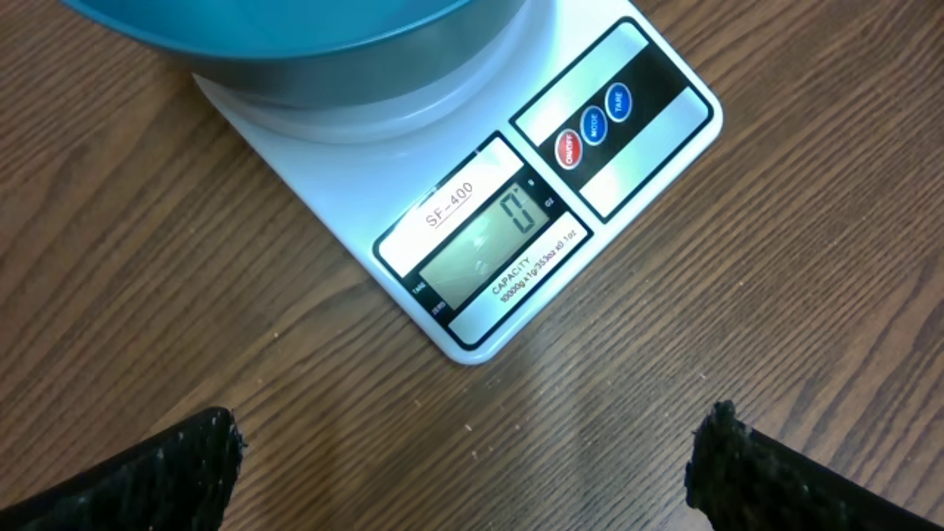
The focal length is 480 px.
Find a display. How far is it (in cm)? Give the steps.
Position in the image: (512, 219)
Endpoints: (435, 292), (532, 199)
Span in the image = √((532 − 435)² + (292 − 199)²) = 134 px
True span ≈ 5.1 cm
Depth = focal length × true span / span in the image = 480 × 5.1 / 134 = 18.3 cm
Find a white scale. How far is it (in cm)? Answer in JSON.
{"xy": [477, 179], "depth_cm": 18.4}
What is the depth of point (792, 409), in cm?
19.3
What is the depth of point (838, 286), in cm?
20.0
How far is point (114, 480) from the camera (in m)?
0.063
